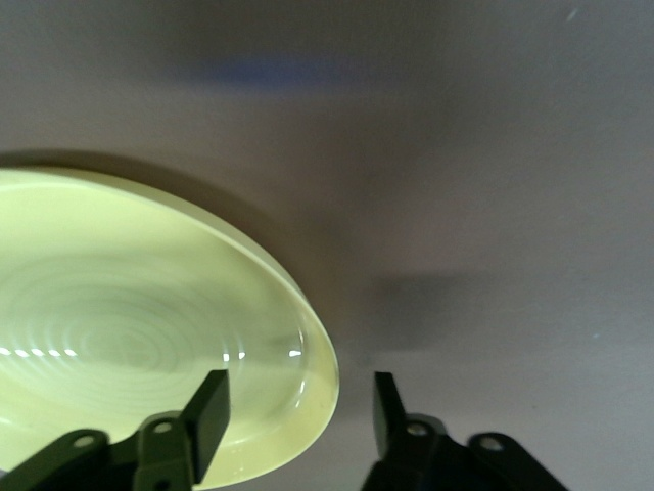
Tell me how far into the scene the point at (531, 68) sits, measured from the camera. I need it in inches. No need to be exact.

~4 inches

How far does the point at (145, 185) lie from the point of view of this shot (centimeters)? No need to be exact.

~13 centimeters

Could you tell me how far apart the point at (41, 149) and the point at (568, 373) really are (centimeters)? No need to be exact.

~24 centimeters

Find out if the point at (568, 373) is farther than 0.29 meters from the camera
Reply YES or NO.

NO

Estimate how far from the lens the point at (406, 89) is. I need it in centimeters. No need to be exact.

~11 centimeters

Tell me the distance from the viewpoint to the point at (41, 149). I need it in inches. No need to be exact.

~5 inches

